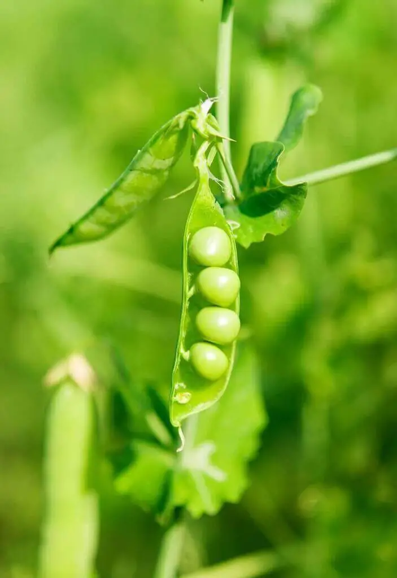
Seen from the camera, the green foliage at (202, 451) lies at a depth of 31.0 centimeters.
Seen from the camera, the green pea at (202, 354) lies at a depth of 23.9 centimeters.
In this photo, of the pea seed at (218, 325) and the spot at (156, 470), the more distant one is the spot at (156, 470).
